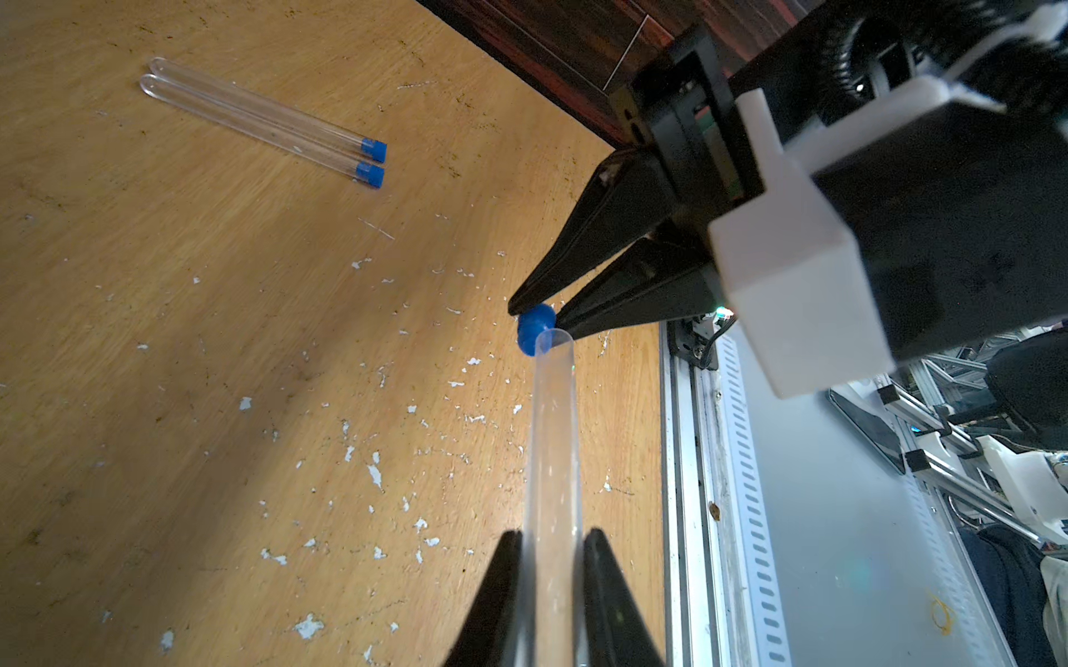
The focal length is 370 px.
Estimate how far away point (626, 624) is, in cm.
6.4
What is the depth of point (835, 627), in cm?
36.3
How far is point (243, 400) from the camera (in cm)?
21.5
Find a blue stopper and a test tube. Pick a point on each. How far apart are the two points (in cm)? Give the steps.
Blue stopper: at (539, 318), depth ≈ 17.1 cm
Test tube: at (157, 86), depth ≈ 27.4 cm
Gap across the image ≈ 32.5 cm
Depth gap = 27.4 − 17.1 = 10.3 cm
Total distance = √(gap across the image² + depth gap²) = √(32.5² + 10.3²) = 34.1 cm
